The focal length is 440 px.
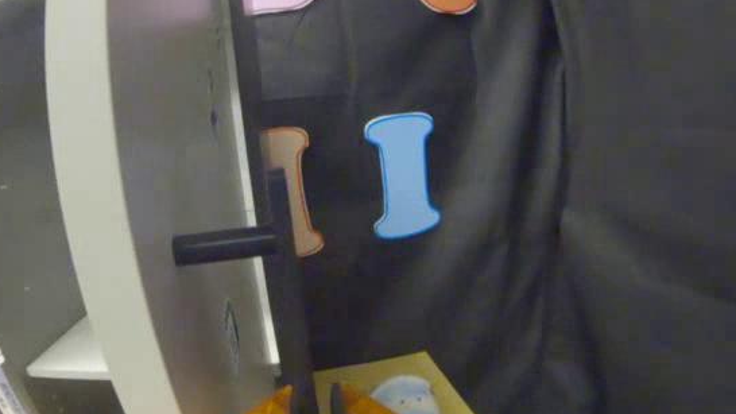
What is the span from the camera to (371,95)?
3.141ft

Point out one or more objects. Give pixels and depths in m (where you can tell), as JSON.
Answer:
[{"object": "short black post", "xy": [221, 247]}, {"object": "long black handle bar", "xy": [285, 308]}, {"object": "cabinet", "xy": [16, 175], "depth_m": 0.479}, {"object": "light shelf", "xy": [73, 356], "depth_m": 0.463}]

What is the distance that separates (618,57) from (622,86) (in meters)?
0.08

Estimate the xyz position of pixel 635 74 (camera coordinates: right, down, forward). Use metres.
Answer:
(0.620, -0.345, 0.837)

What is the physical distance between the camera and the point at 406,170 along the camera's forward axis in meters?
1.01

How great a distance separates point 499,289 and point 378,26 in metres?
0.82

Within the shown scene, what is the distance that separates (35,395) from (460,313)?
98.5 cm

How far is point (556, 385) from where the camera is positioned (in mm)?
1180

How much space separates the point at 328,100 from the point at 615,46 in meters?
0.71

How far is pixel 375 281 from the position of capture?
104.5 centimetres

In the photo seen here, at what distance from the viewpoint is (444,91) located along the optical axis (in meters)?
1.01

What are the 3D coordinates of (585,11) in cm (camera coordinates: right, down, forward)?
(56.8, -56.5, 92.4)

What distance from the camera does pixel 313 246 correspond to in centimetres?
98.4

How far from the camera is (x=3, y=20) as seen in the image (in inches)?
16.17

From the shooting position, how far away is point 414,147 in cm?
100.8

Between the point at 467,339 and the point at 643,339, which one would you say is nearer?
the point at 643,339

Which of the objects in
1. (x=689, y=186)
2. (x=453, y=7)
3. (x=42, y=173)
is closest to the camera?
(x=42, y=173)

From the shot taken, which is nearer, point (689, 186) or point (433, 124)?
point (689, 186)
